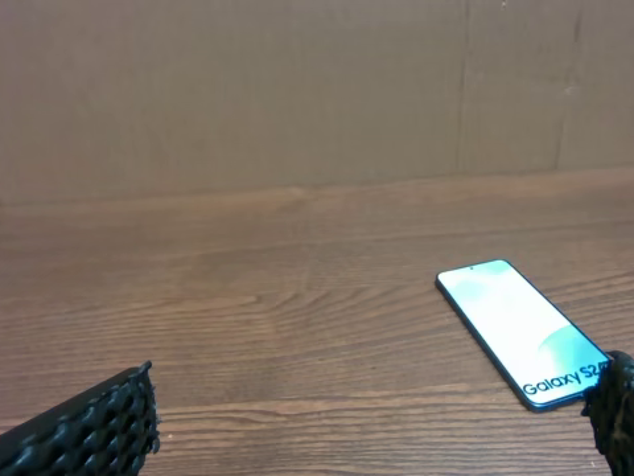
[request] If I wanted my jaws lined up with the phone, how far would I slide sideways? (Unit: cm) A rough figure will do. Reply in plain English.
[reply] Maybe 13cm right.
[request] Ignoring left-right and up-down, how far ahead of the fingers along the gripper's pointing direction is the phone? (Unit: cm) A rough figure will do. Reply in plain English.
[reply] Roughly 17cm ahead of the tips.
